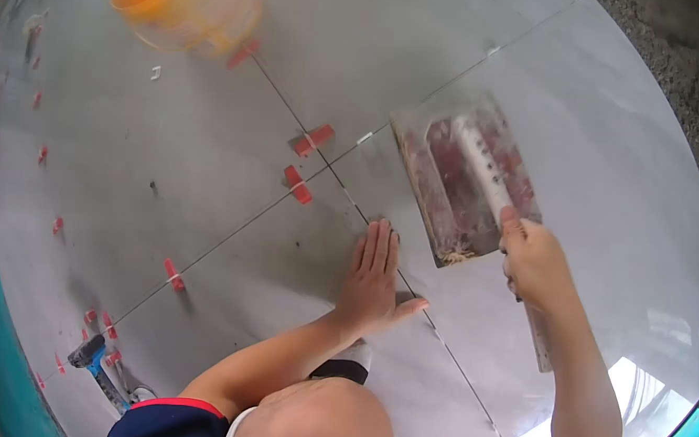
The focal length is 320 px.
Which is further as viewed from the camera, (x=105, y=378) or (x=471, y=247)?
(x=105, y=378)

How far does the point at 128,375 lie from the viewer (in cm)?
59.6

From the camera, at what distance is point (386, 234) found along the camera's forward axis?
520 millimetres

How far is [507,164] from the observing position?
38.1 cm

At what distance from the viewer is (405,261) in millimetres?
517

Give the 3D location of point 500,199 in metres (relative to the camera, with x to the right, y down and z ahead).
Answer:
(0.176, -0.020, 0.348)

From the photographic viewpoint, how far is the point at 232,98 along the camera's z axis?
0.570 meters

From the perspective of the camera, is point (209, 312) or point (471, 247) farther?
point (209, 312)

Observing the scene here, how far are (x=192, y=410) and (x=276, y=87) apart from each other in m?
0.534

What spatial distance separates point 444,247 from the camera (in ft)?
1.292

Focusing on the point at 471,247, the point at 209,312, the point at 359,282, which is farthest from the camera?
the point at 209,312

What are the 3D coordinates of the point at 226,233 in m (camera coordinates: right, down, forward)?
(-0.227, 0.030, 0.567)

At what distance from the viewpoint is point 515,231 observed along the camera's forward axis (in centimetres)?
31.3

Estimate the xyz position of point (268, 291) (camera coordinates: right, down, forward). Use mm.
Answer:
(-142, 132, 553)

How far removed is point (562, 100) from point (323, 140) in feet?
1.502

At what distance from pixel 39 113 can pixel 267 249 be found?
1029 mm

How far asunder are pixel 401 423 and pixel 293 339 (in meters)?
0.328

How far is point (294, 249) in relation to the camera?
551 mm

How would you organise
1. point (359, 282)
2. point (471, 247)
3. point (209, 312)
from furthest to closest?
point (209, 312), point (359, 282), point (471, 247)

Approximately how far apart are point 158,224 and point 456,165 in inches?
22.98

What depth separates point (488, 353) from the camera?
19.46 inches

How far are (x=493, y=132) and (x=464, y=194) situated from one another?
0.313 ft

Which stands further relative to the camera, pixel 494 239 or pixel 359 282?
pixel 359 282
